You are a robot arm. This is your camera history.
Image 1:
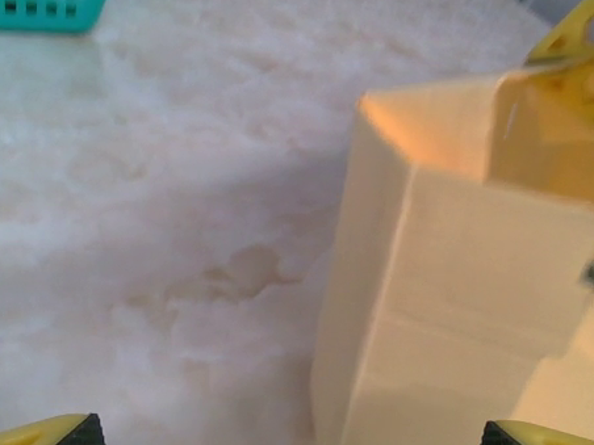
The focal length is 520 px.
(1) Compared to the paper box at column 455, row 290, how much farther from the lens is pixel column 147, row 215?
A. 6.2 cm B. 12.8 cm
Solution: B.
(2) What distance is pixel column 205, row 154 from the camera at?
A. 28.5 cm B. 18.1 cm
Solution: A.
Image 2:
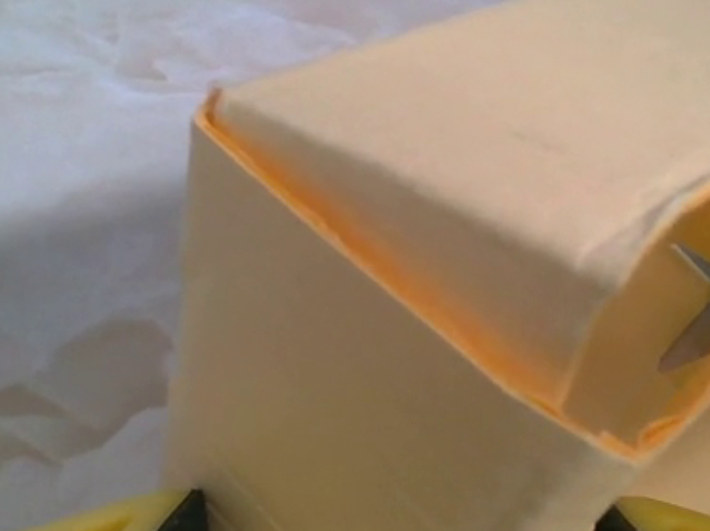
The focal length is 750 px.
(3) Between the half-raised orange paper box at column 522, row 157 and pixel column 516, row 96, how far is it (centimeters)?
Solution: 1.1 cm
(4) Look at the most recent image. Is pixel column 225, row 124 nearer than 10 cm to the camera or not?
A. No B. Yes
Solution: B.
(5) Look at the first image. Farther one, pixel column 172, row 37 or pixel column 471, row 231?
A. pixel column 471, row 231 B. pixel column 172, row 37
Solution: B.
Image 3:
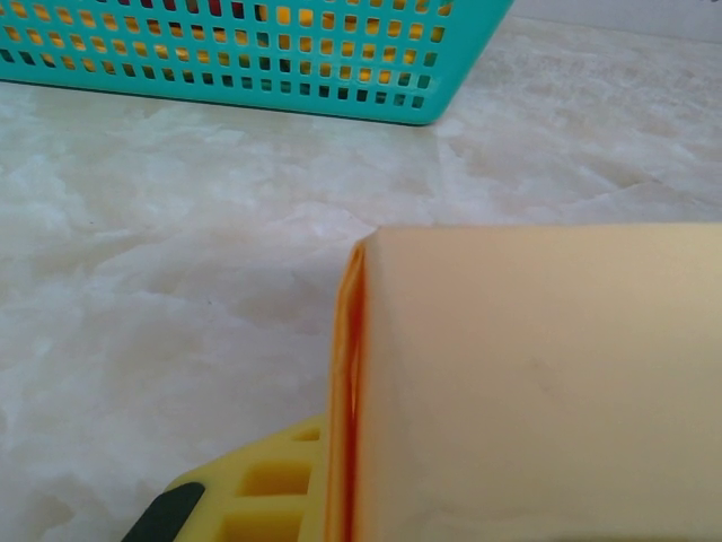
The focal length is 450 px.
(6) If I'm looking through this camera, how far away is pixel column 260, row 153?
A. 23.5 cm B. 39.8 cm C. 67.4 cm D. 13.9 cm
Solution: A.
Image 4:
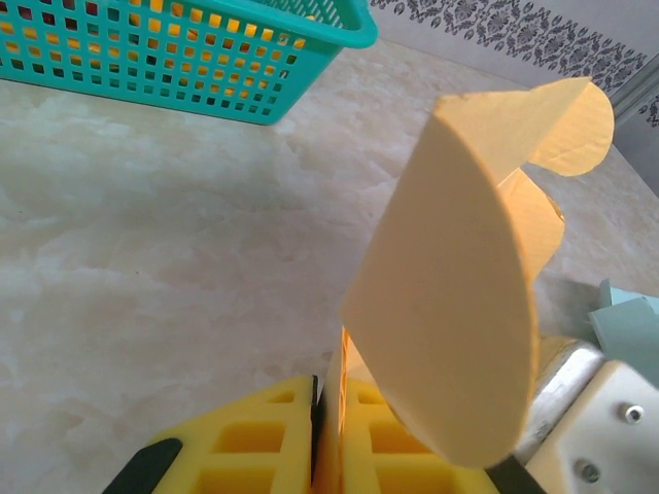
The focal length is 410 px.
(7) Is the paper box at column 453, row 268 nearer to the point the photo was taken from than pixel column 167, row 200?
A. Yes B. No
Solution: A.
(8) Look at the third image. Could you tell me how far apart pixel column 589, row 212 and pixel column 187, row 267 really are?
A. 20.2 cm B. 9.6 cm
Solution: A.
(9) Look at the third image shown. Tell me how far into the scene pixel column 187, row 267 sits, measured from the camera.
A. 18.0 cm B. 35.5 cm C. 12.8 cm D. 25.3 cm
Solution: A.
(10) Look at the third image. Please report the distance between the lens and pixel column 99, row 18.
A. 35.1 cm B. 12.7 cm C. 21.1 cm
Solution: C.
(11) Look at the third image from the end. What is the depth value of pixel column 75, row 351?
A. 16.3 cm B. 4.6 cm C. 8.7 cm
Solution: A.
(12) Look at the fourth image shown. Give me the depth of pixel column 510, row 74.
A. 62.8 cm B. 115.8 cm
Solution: A.
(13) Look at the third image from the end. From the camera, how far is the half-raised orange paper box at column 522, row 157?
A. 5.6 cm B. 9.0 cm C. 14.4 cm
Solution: A.
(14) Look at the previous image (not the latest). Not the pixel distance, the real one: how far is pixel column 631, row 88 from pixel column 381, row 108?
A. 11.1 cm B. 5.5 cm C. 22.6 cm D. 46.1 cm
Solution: C.
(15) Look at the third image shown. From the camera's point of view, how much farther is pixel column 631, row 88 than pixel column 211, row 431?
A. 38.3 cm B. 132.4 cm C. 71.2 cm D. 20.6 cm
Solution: D.
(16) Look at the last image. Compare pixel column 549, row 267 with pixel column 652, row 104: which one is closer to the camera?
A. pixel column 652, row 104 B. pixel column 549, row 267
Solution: B.
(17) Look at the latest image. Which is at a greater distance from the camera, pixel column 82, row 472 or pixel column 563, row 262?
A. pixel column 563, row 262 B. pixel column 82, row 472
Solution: A.
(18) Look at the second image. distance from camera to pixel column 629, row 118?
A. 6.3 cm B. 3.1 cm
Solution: A.
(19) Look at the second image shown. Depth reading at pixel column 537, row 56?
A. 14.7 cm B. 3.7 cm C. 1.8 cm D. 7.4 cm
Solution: D.
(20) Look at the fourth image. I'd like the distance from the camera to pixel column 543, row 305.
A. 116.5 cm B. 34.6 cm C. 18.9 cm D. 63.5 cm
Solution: B.
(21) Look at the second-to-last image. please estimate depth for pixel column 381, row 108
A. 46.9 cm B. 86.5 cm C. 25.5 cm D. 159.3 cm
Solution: C.
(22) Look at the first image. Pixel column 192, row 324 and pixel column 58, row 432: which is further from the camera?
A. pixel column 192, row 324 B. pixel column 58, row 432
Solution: A.
